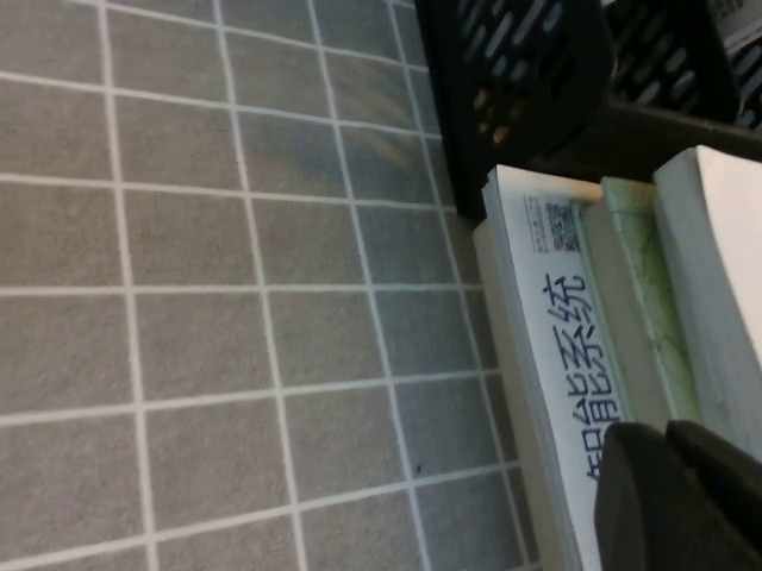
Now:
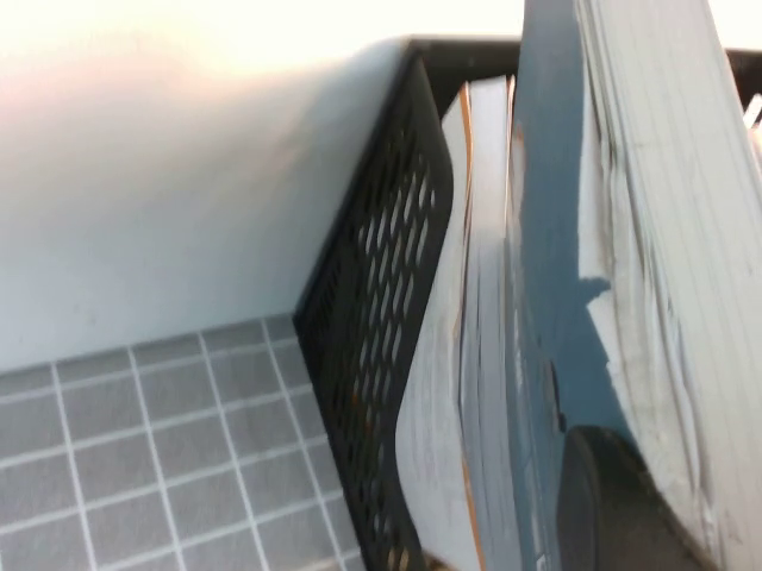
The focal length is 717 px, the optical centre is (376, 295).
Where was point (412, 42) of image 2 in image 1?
out of view
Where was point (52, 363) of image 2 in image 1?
out of view
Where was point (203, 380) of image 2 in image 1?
out of view
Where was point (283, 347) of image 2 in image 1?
out of view
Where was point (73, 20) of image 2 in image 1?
out of view
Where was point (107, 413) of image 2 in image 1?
out of view
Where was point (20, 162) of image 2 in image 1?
out of view
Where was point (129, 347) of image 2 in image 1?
out of view
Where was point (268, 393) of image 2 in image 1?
out of view
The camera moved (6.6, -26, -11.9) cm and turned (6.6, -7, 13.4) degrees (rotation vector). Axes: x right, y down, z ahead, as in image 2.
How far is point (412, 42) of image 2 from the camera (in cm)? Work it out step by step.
Same point in image 1: out of view, so can't triangulate
Estimated depth ≈ 37.1 cm
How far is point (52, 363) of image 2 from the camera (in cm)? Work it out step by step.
Same point in image 1: out of view, so can't triangulate
Estimated depth ≈ 52.0 cm
